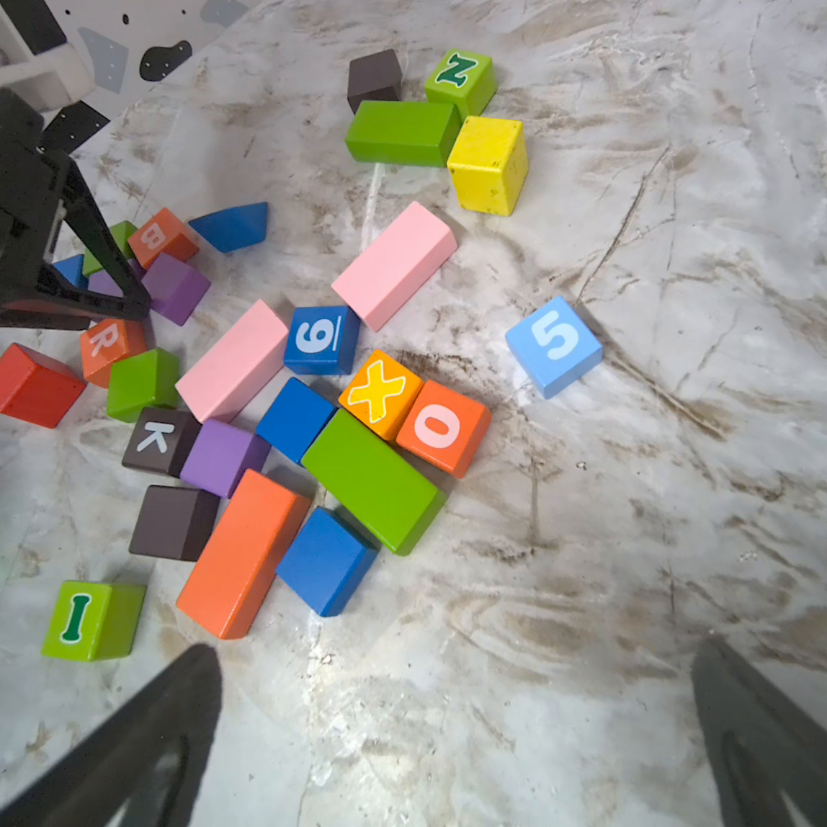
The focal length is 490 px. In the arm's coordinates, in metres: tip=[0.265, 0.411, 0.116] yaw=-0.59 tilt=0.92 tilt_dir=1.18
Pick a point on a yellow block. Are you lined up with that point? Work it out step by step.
Yellow block: at (490, 166)
Going straight down, the gripper lands at: (526, 651)
Error right in the picture ≈ -0.002 m
Error up in the picture ≈ 0.188 m
Picture right, in the arm's axes = (cos(yaw), sin(yaw)) = (cos(-0.59), sin(-0.59)) = (0.831, -0.556)
Picture up, in the arm's axes = (-sin(yaw), cos(yaw)) = (0.556, 0.831)
Move = error right × picture right + error up × picture up = -0.002 × (0.831, -0.556) + 0.188 × (0.556, 0.831) = (0.103, 0.157) m
New position = tip + move = (0.265, 0.411) + (0.103, 0.157) = (0.368, 0.568) m
Distance to move = √(0.103² + 0.157²) = 0.188 m
Lined up (within 0.02 m)? 0.188 ≥ 0.02, so no
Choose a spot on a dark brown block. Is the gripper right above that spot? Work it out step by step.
Dark brown block: at (177, 513)
Going straight down, the gripper lands at: (526, 651)
Error right in the picture ≈ -0.152 m
Error up in the picture ≈ 0.050 m
Picture right, in the arm's axes = (cos(yaw), sin(yaw)) = (cos(-0.59), sin(-0.59)) = (0.831, -0.556)
Picture up, in the arm's axes = (-sin(yaw), cos(yaw)) = (0.556, 0.831)
Move = error right × picture right + error up × picture up = -0.152 × (0.831, -0.556) + 0.050 × (0.556, 0.831) = (-0.099, 0.126) m
New position = tip + move = (0.265, 0.411) + (-0.099, 0.126) = (0.166, 0.537) m
Distance to move = √((-0.099)² + 0.126²) = 0.160 m
Lined up (within 0.02 m)? 0.160 ≥ 0.02, so no
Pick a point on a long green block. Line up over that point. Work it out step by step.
Long green block: at (360, 469)
Going straight down, the gripper lands at: (526, 651)
Error right in the picture ≈ -0.064 m
Error up in the picture ≈ 0.064 m
Picture right, in the arm's axes = (cos(yaw), sin(yaw)) = (cos(-0.59), sin(-0.59)) = (0.831, -0.556)
Picture up, in the arm's axes = (-sin(yaw), cos(yaw)) = (0.556, 0.831)
Move = error right × picture right + error up × picture up = -0.064 × (0.831, -0.556) + 0.064 × (0.556, 0.831) = (-0.018, 0.089) m
New position = tip + move = (0.265, 0.411) + (-0.018, 0.089) = (0.247, 0.500) m
Distance to move = √((-0.018)² + 0.089²) = 0.091 m
Lined up to begin with (within 0.02 m)? 0.091 ≥ 0.02, so no
